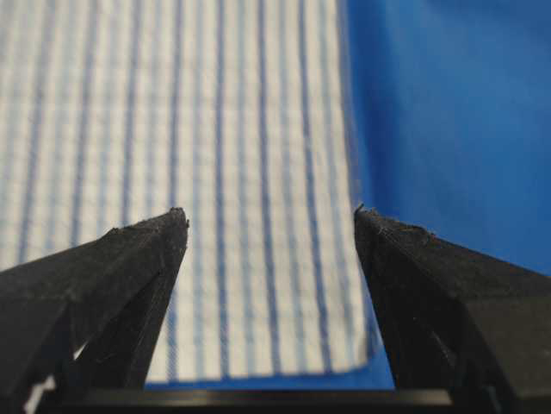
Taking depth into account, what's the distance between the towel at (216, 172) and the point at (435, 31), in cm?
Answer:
The vector from the towel at (216, 172) to the point at (435, 31) has a length of 18.8 cm.
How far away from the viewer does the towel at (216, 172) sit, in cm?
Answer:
The z-distance from the camera to the towel at (216, 172) is 32.3 cm.
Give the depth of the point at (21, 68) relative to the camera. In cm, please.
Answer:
Relative to the camera, the point at (21, 68) sits at a depth of 33.4 cm.
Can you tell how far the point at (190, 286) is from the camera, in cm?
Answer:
The point at (190, 286) has a depth from the camera of 29.3 cm.
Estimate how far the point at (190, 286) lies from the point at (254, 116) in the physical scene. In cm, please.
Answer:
The point at (254, 116) and the point at (190, 286) sit about 11.5 cm from each other.
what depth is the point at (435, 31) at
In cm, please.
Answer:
The point at (435, 31) appears at a camera distance of 38.2 cm.
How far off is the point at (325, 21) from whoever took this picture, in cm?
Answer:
In this image, the depth of the point at (325, 21) is roughly 37.4 cm.
